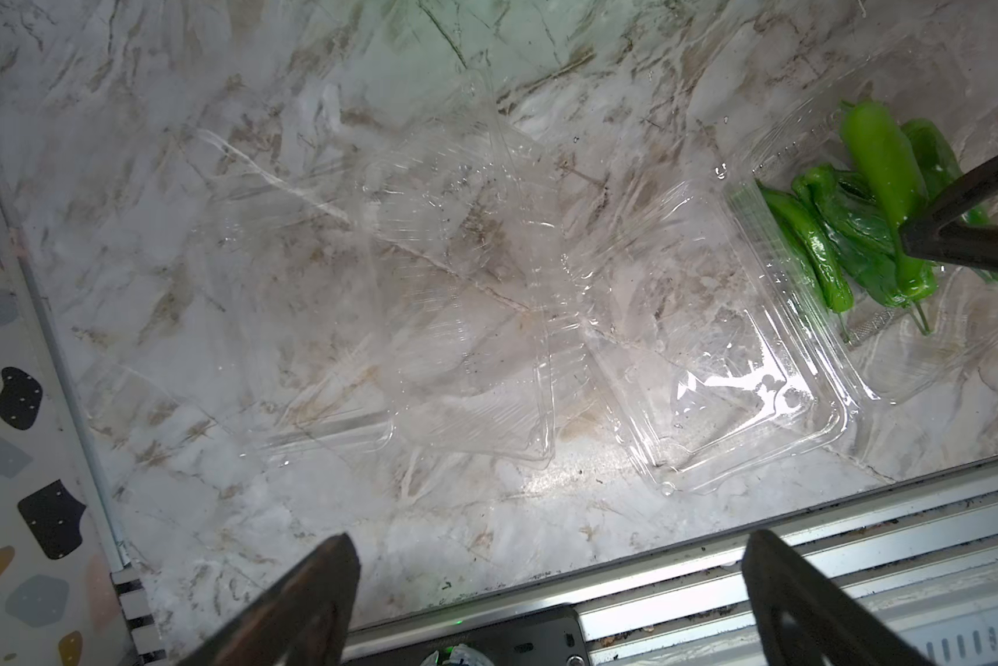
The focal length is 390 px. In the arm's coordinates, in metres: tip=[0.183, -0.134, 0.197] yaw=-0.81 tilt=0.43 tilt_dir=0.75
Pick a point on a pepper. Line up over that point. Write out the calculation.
Pepper: at (879, 147)
Where the gripper would land: (552, 391)
Offset right in the picture ≈ 0.183 m
Offset up in the picture ≈ 0.138 m
Picture right, in the arm's axes = (cos(yaw), sin(yaw)) = (cos(-0.81), sin(-0.81)) = (0.689, -0.724)
Picture up, in the arm's axes = (-sin(yaw), cos(yaw)) = (0.724, 0.689)
Move = offset right × picture right + offset up × picture up = 0.183 × (0.689, -0.724) + 0.138 × (0.724, 0.689) = (0.226, -0.037) m
Target = tip + move = (0.183, -0.134) + (0.226, -0.037) = (0.409, -0.171) m
Length of the move = √(0.226² + (-0.037)²) = 0.229 m
Lined up before the move (within 0.02 m)? 0.229 ≥ 0.02, so no
